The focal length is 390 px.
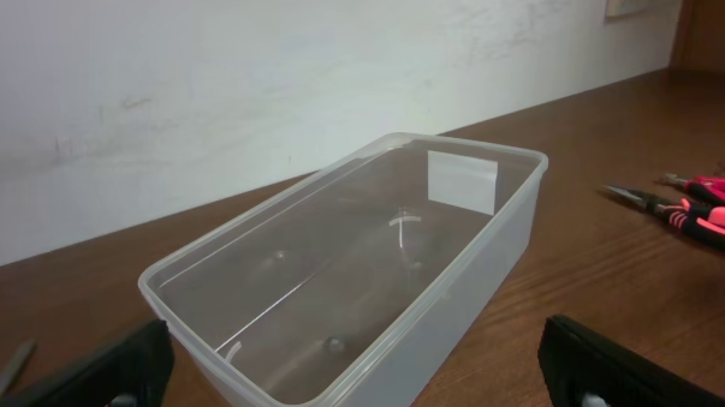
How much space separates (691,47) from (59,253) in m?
1.284

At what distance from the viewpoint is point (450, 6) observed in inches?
25.27

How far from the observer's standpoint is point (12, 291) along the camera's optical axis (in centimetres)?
46.8

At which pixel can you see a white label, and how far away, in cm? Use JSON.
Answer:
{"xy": [462, 178], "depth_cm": 42.6}

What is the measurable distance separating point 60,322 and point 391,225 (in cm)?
37.2

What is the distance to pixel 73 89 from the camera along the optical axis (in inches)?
19.03

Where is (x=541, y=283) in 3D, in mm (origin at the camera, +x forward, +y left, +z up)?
(355, -163, -73)

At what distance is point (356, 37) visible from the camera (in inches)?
23.67

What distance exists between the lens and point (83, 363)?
6.9cm

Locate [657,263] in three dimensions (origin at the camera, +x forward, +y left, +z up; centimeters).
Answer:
(35.7, -27.0, -5.5)

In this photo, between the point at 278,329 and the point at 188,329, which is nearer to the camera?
the point at 188,329

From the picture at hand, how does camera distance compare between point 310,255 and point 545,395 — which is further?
point 310,255

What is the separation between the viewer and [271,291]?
0.375 m

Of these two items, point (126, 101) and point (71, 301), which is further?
point (126, 101)

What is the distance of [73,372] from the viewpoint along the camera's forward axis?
2.59 inches

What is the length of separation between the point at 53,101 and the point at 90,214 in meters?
0.158

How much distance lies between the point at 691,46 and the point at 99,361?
1191 mm

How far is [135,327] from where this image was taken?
1.250ft
